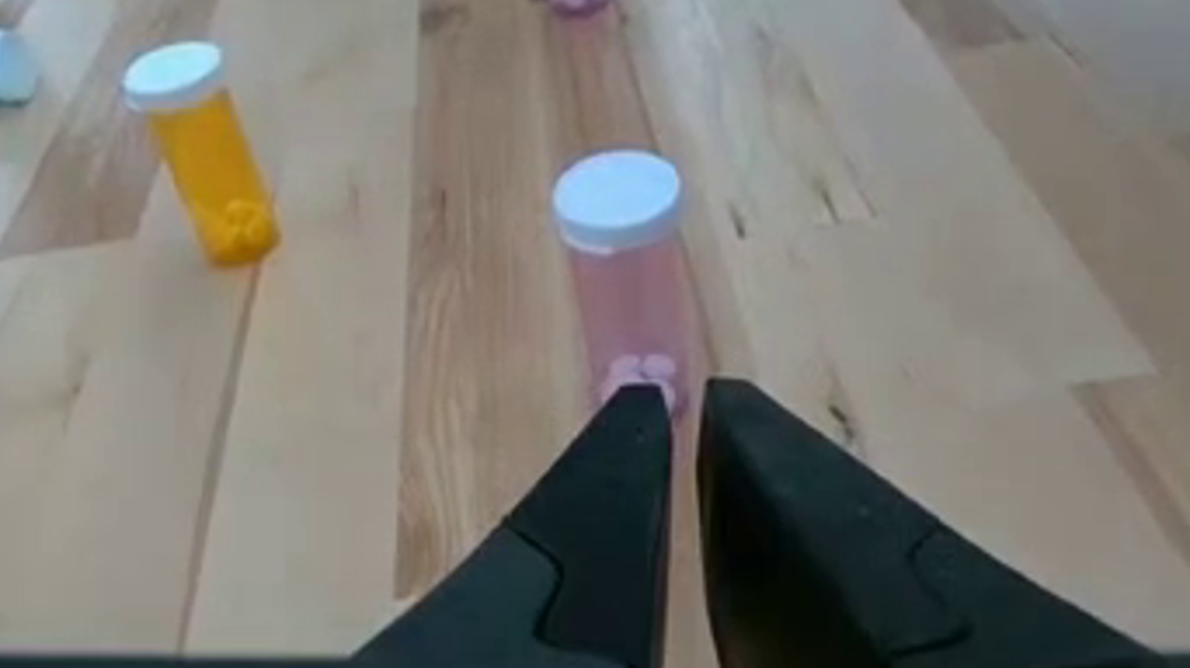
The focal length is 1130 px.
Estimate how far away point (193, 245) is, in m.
0.342
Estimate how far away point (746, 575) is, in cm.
8.2
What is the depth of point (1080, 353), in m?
0.261
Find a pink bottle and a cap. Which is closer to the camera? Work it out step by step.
Pink bottle: pixel (614, 200), depth ≈ 22.9 cm
Cap: pixel (172, 74), depth ≈ 29.7 cm
Compare the depths: 22.9 < 29.7
Closer to the camera: pink bottle
